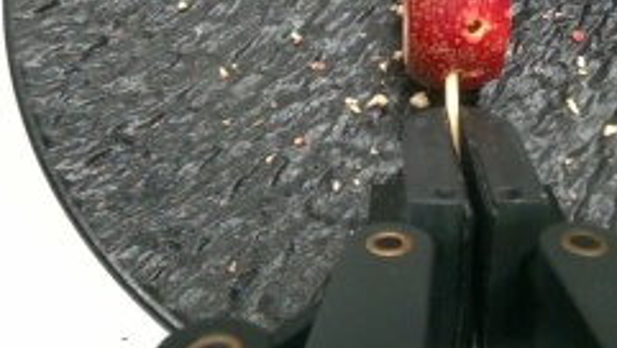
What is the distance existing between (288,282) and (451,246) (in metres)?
0.04

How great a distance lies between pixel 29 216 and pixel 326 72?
0.07 metres

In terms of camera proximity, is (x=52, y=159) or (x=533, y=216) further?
(x=52, y=159)

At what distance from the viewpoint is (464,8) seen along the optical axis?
91 mm

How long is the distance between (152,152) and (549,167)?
8.2 cm

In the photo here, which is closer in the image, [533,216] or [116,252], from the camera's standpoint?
[533,216]

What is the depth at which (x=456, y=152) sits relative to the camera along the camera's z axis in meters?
0.09

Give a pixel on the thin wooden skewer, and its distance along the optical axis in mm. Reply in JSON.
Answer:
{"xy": [449, 103], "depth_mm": 98}

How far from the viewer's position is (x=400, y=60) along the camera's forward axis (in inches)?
4.86

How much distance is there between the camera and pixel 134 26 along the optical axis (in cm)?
12.1

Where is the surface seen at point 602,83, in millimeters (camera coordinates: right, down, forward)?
(68, -21, 119)

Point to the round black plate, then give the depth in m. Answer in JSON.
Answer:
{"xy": [172, 72], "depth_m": 0.119}

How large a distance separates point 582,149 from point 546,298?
6.1 cm

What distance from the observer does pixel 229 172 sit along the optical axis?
11.3 cm

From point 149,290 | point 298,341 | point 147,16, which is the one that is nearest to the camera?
point 298,341

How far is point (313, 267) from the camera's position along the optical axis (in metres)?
0.11

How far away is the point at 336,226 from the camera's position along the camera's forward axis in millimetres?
111

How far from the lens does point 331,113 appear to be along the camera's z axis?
0.12 meters

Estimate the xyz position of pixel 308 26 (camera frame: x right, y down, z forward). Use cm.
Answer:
(0.0, -3.4, 12.6)
